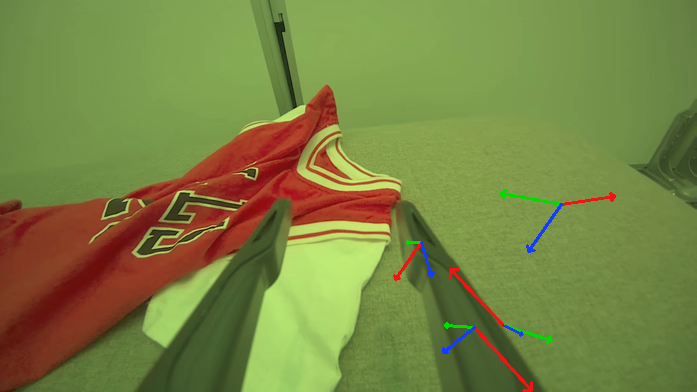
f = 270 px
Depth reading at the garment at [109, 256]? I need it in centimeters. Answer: Roughly 17.0 cm from the viewpoint.
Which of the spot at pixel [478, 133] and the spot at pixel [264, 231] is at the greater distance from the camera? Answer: I'd go with the spot at pixel [478, 133].
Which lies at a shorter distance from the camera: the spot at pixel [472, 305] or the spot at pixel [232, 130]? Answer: Closer: the spot at pixel [472, 305]
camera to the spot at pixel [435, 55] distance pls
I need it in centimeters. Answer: 57.9 cm.
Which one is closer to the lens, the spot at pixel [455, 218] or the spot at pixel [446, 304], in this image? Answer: I'd say the spot at pixel [446, 304].
